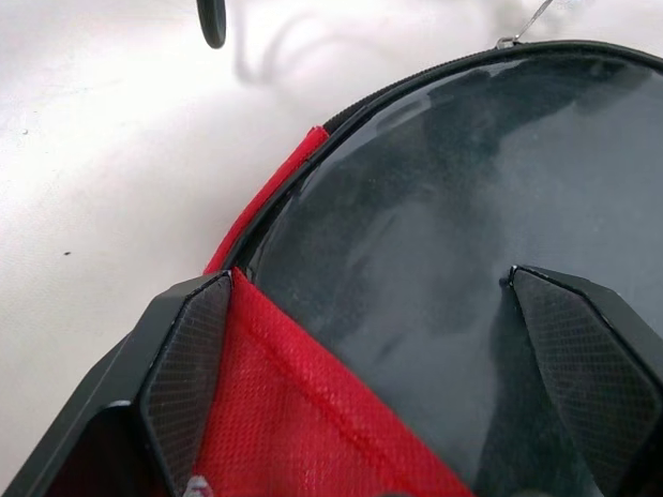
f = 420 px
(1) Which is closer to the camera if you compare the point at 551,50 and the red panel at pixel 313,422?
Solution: The red panel at pixel 313,422
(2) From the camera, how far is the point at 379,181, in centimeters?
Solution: 11.3 cm
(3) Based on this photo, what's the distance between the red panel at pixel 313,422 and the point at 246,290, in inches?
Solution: 1.2 in
